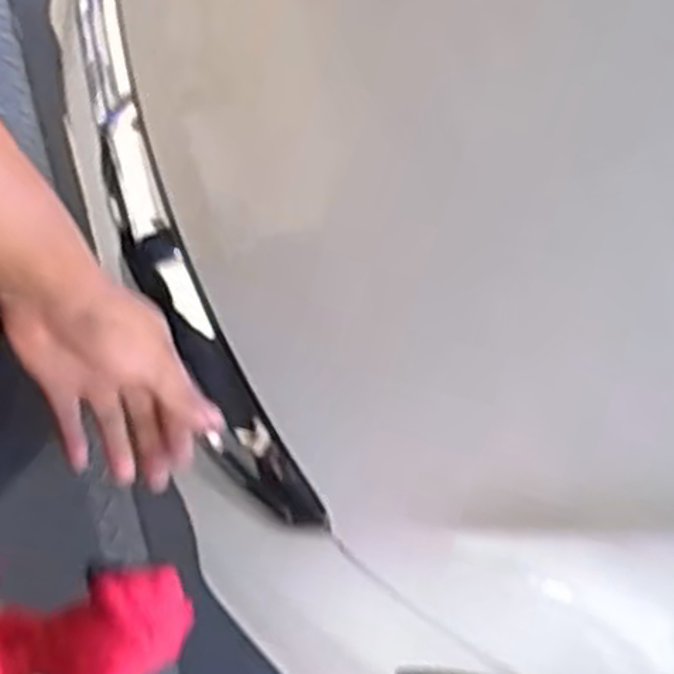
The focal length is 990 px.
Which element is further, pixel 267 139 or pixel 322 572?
pixel 267 139

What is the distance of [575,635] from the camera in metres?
0.63

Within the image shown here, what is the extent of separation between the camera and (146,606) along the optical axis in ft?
1.69

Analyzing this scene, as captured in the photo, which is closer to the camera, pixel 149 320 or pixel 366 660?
pixel 149 320

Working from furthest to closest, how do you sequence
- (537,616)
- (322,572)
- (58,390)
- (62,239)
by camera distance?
(322,572) > (537,616) > (58,390) > (62,239)

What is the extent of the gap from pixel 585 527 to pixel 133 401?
287 millimetres

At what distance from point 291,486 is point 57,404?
19.6cm

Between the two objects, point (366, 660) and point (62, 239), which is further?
point (366, 660)

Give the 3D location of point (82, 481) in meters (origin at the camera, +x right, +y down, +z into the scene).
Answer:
(-0.324, 0.183, 1.238)

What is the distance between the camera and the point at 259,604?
84.8 cm

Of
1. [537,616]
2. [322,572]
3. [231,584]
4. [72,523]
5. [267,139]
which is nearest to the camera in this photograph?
[537,616]

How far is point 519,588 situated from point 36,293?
1.225 ft

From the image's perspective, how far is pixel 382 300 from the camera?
3.324 feet

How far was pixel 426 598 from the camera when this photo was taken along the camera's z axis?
67.5cm

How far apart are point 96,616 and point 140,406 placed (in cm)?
14.4

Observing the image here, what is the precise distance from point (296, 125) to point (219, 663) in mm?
677

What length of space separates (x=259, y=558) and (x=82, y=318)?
1.166 ft

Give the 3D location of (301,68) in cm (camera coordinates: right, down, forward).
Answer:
(-4.0, -29.2, 111.1)

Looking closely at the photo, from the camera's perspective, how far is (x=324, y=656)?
0.80m

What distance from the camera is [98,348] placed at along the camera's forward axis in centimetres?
52.9

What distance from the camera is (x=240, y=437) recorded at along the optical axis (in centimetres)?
71.8

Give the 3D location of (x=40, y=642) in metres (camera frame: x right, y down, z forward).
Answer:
(-0.160, 0.165, 0.518)

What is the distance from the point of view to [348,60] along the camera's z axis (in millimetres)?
1133
